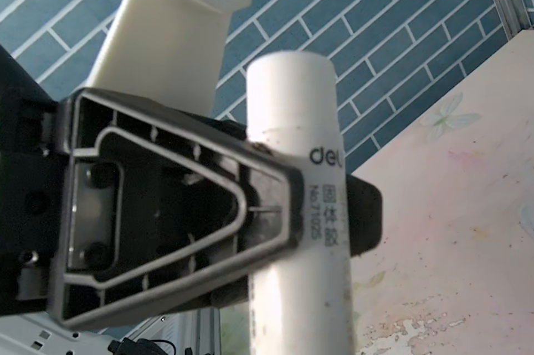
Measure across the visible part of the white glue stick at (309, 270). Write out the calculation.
Physical span: about 2.2 cm
Edge pixels: (252, 274), (349, 268)
Apparent span = sqrt((349 - 252)^2 + (274 - 268)^2) = 97 px
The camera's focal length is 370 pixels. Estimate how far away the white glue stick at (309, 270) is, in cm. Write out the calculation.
Distance = focal length * physical span / apparent span = 370 * 2.2 / 97 = 8.4 cm
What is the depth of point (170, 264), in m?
0.093
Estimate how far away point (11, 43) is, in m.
0.539
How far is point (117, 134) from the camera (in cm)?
10.5
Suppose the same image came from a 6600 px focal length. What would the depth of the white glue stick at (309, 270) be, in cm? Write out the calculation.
Distance = focal length * physical span / apparent span = 6600 * 2.2 / 97 = 149.7 cm
